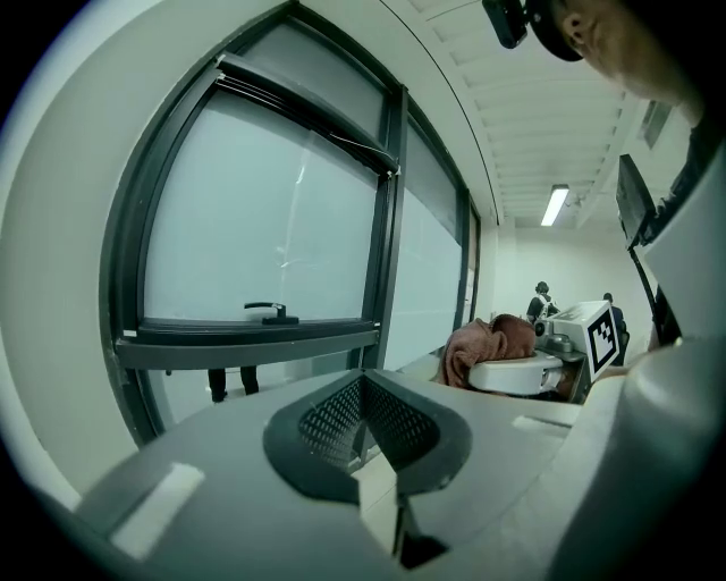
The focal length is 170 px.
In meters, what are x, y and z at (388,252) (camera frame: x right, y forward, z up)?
(0.117, 0.783, 0.169)

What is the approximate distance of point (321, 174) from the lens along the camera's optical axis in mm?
593

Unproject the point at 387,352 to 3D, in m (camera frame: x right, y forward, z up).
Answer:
(0.142, 0.975, -0.378)

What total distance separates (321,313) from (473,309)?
284.4 cm

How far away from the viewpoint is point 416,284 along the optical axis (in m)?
1.157

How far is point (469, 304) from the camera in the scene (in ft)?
7.734

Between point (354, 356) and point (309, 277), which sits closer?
point (309, 277)

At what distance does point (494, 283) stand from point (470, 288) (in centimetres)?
73.7

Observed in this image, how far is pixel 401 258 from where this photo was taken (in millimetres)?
988

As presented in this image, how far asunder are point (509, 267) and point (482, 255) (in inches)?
23.56

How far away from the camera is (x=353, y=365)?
0.846 m

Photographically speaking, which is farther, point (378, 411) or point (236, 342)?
point (236, 342)

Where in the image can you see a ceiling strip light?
(554, 205)

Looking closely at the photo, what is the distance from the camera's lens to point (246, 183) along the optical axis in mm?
419

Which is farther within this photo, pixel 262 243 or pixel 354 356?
pixel 354 356

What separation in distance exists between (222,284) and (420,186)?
1334 mm

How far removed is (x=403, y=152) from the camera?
2.641 ft

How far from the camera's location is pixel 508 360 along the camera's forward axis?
131 millimetres
